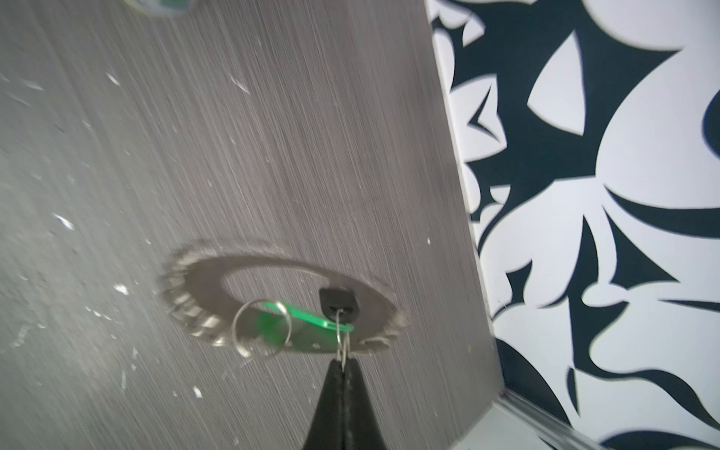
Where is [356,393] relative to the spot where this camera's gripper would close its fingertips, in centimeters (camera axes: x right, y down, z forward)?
(0.5, -0.4, -1.9)

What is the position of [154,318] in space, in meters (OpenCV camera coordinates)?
(-0.203, 0.091, 0.270)

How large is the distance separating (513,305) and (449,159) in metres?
0.310

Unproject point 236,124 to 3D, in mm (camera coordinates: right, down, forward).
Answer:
(-126, -113, 296)

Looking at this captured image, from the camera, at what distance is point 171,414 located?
0.922 ft

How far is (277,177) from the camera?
0.320 m

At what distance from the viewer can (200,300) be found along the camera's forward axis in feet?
0.948

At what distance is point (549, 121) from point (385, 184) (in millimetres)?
249

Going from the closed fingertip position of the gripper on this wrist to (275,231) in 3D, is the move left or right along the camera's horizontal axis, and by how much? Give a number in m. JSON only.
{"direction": "left", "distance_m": 0.087}

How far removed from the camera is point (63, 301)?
237 millimetres

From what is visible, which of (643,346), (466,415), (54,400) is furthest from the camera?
(466,415)

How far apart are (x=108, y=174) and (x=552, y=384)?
0.772m

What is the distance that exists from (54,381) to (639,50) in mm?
679

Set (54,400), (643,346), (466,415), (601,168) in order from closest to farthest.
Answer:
(54,400) < (601,168) < (643,346) < (466,415)

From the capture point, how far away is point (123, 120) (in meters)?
0.250

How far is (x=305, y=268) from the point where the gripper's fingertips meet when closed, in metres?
0.255

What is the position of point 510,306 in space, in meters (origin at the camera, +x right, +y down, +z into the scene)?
(0.344, 0.152, 0.519)

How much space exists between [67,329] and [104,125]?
18.6 cm

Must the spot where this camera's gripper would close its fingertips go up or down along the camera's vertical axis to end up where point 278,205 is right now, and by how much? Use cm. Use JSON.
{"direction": "up", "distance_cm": 7.7}

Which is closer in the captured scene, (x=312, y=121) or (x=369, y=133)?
(x=312, y=121)

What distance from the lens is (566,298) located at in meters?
0.427

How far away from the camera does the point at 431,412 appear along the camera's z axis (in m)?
0.470

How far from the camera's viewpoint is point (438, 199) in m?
0.452

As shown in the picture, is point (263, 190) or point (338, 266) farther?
point (338, 266)

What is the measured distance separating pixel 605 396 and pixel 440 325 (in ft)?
0.932

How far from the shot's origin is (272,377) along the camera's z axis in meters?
0.330

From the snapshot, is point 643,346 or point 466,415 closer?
point 643,346
